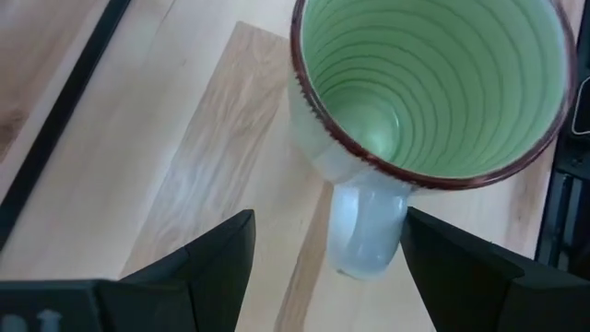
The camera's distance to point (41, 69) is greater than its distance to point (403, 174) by 4.2 in.
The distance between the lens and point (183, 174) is 7.0 in.
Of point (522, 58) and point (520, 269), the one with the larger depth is point (522, 58).
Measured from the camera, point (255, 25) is 7.9 in away.
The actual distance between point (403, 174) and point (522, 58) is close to 2.7 in.
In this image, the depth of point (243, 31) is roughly 7.9 in.
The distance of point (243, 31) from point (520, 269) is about 7.7 in.
